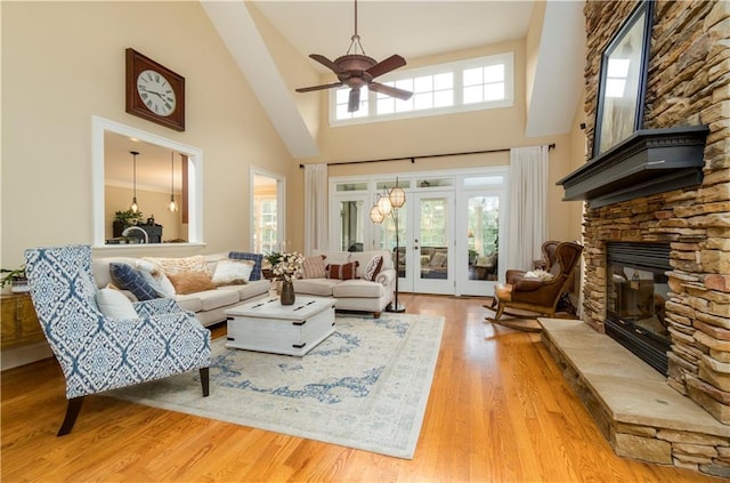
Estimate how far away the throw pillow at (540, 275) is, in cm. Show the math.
Edge pixels: (523, 276), (554, 276)
Real size ≈ 38.1 cm
Size in the image = 554 - 523 = 31 px
Focal length ≈ 330 px
Depth = focal length * real size / size in the image = 330 * 38.1 / 31 = 405.6 cm
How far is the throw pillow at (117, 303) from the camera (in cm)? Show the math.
Edge pixels: (96, 303), (133, 303)
Real size ≈ 23.5 cm
Size in the image = 133 - 96 = 37 px
Depth = focal length * real size / size in the image = 330 * 23.5 / 37 = 209.6 cm
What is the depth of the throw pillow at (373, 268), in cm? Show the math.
Edge pixels: (378, 255), (369, 281)
Real size ≈ 39.1 cm
Size in the image = sqrt((378 - 369)^2 + (281 - 255)^2) = 28 px
Depth = focal length * real size / size in the image = 330 * 39.1 / 28 = 460.8 cm
